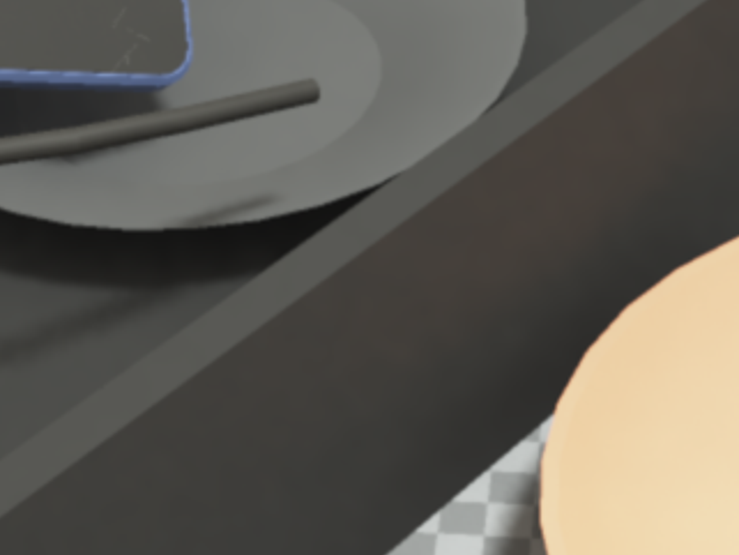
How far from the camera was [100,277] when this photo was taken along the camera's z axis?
1.675 ft

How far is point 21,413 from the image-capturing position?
1.565ft

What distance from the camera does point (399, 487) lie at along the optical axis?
439 mm

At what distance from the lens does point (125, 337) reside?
49.4cm

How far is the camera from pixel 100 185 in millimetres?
523
